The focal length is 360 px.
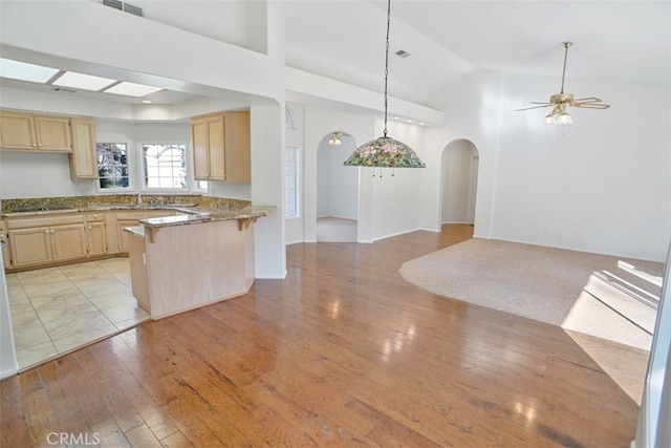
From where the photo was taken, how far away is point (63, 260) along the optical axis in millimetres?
5598

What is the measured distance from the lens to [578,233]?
23.9ft

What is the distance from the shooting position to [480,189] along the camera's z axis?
8.43m

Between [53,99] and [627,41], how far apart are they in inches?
313

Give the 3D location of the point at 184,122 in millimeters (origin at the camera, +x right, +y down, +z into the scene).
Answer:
(-2732, -1834, 6512)

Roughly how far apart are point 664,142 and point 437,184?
4270mm

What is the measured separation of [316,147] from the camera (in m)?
7.47

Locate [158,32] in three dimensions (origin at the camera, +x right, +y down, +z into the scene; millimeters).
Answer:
(-1582, -1718, 3234)

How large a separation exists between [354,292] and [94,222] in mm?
4423

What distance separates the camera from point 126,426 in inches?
87.0

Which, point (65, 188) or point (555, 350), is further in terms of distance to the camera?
point (65, 188)

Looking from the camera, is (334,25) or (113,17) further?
(334,25)

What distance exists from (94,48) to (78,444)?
2.82 m

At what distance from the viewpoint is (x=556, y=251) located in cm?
725

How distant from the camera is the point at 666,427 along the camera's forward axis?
1675mm

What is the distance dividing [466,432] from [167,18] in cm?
430

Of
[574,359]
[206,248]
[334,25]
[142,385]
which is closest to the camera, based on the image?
[142,385]

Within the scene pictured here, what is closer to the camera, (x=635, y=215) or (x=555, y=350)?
(x=555, y=350)

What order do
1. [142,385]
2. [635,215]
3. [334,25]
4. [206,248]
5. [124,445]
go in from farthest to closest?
[635,215] → [334,25] → [206,248] → [142,385] → [124,445]

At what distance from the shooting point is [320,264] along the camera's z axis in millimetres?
5961

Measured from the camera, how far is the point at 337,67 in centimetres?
641

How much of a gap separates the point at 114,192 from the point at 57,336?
13.0ft

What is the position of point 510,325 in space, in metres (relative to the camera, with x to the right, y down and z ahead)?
(1.82, 1.06, 3.77)
